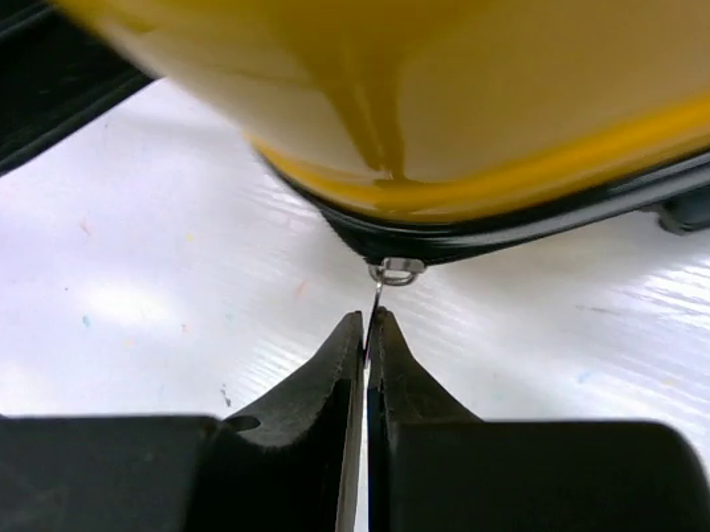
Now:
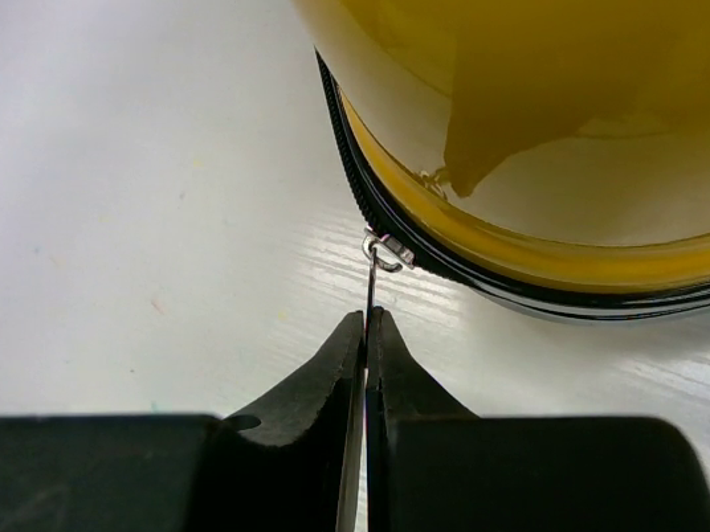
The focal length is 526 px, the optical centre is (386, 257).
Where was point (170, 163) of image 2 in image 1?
hidden
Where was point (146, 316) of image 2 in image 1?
[70, 250]
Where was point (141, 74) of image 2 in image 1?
hidden
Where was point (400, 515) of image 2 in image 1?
on the gripper
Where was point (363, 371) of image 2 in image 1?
on the gripper
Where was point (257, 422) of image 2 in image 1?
on the gripper
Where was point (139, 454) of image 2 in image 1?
on the gripper
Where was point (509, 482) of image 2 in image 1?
on the gripper
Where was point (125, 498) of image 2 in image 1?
on the gripper
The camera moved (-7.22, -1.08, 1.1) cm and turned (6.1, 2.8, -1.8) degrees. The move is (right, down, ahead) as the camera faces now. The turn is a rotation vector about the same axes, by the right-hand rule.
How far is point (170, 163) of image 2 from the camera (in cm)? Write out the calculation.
In image 1: hidden, so can't triangulate
Depth ≈ 31.4 cm
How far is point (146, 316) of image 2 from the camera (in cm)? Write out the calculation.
In image 1: (70, 250)
Lens distortion: small
Corrected for the turn = (70, 250) rotated by (-6.1, -2.8, 1.8) degrees = (32, 296)
Shift in x = 32 - 146 = -114 px
Pixels from centre = 32 - 386 = -354 px
Depth = (focal length × move right - pixels from centre × move ahead) / shift = (526 × (-7.22) - (-354) × 1.1) / (-114) = (-3797.72 - (-389.4)) / (-114) = -3408.32 / (-114) = 29.9 cm
